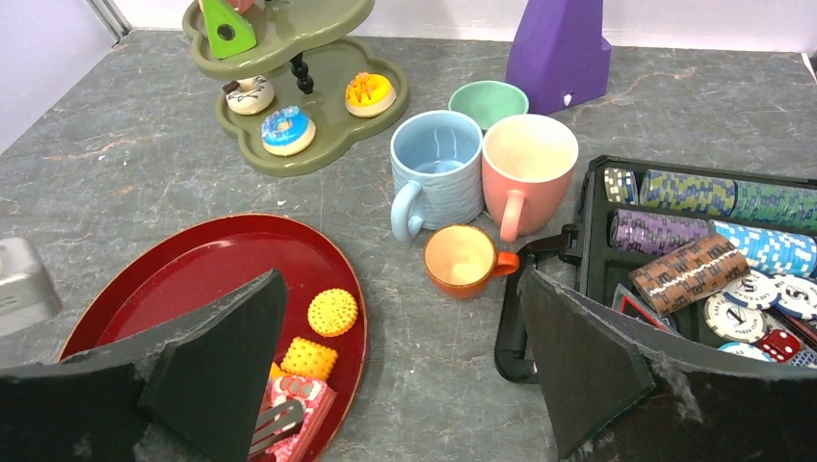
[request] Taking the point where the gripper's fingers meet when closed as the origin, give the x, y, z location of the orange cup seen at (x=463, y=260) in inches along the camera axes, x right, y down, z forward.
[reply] (2.1, 0.3, 8.6)
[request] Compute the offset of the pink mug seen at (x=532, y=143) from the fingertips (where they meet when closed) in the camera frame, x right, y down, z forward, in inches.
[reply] (4.7, -3.9, 9.5)
